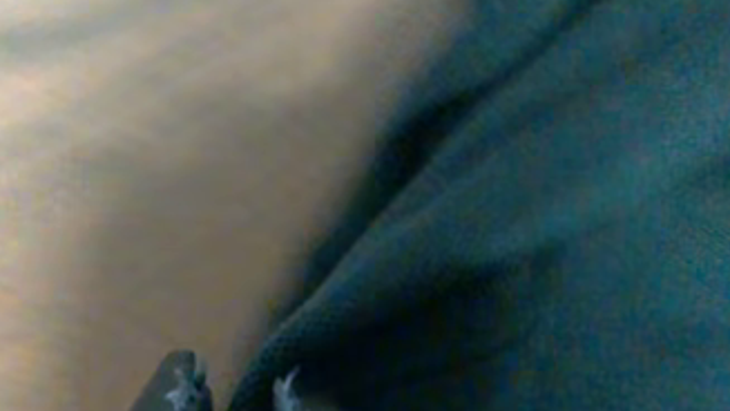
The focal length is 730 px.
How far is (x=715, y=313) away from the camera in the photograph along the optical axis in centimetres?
12.8

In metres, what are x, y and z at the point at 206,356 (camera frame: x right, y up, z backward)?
(-0.031, -0.029, -0.138)

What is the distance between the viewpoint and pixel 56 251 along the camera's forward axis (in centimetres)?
14.6

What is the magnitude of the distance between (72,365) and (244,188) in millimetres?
49

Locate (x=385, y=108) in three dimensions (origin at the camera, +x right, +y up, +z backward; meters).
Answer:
(0.003, 0.019, -0.146)

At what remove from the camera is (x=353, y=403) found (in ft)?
0.428

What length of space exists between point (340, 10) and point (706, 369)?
0.092 meters

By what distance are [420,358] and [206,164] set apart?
0.056 m

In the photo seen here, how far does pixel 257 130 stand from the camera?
0.148m

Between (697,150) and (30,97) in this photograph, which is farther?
(30,97)

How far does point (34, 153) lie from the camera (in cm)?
15.2

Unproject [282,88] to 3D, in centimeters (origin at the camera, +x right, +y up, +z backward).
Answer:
(-1.8, 2.4, -15.0)

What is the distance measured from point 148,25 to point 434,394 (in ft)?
0.319

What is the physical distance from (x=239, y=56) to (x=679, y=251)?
8.9 centimetres

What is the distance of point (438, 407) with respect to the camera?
0.130m

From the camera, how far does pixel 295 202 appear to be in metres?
0.144

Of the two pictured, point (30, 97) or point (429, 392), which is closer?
point (429, 392)

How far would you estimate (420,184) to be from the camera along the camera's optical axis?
0.135 m

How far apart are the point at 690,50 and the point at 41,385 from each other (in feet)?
0.445

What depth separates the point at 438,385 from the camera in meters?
0.131
